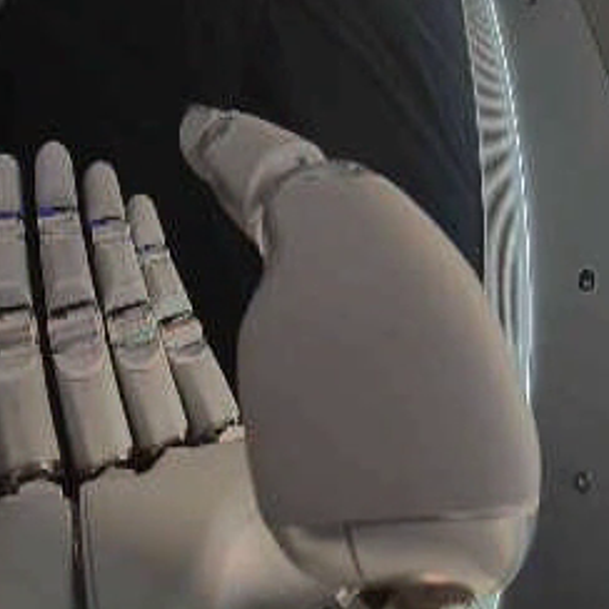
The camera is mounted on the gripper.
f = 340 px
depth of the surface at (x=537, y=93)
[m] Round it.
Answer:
The camera is 1.27 m from the surface at (x=537, y=93).
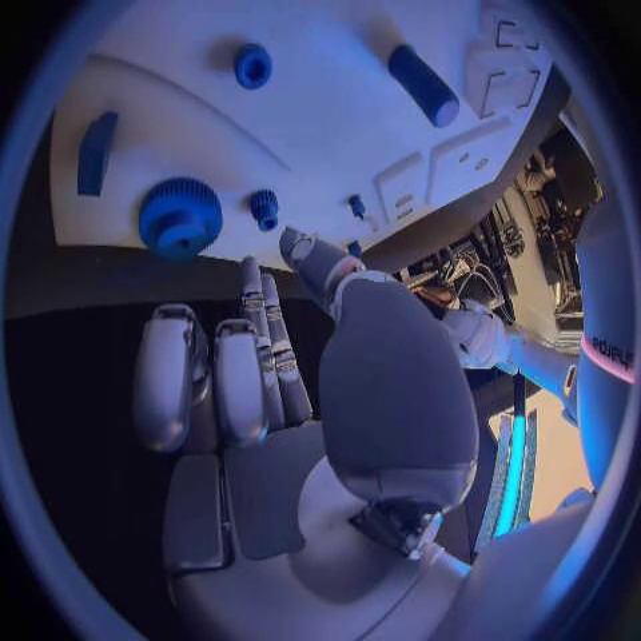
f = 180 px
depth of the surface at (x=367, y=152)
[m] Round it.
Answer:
The camera is 0.12 m from the surface at (x=367, y=152).
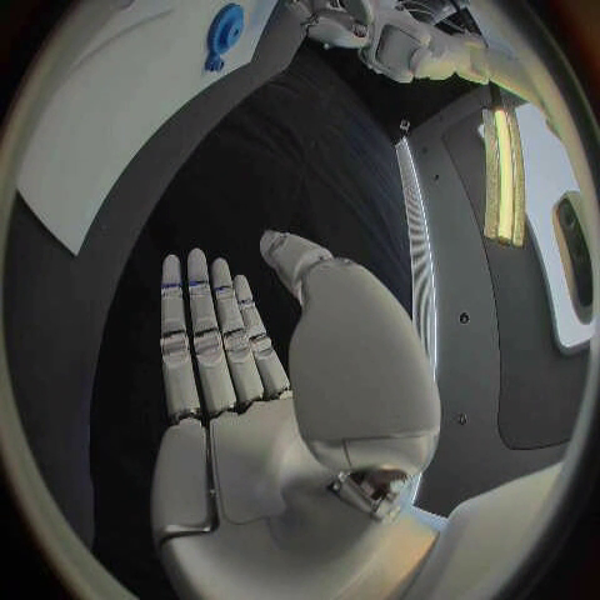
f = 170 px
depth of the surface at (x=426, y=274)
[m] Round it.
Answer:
The camera is 1.20 m from the surface at (x=426, y=274).
